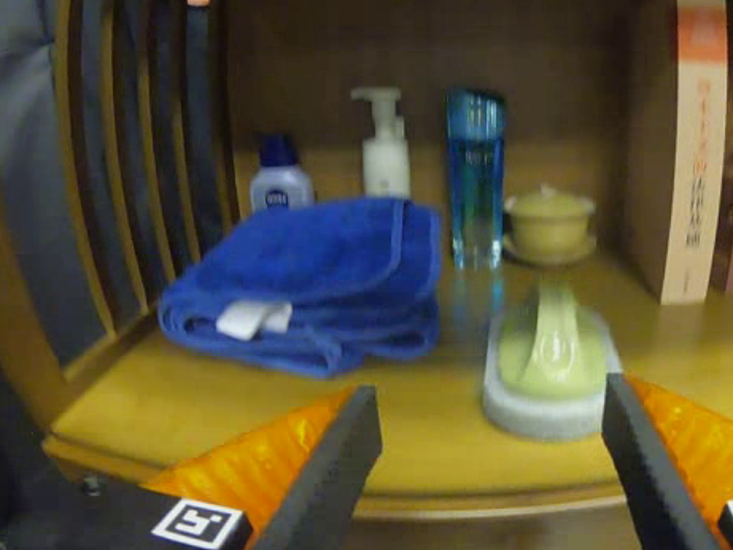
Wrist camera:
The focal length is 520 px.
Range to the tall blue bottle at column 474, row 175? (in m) That's 0.452 metres.
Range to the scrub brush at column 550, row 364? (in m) That's 0.251 metres.
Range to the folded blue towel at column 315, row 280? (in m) That's 0.339 metres.
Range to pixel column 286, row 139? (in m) That's 0.493 metres.
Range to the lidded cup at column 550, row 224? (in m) That's 0.431 metres.
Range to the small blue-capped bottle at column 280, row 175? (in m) That's 0.494 metres.
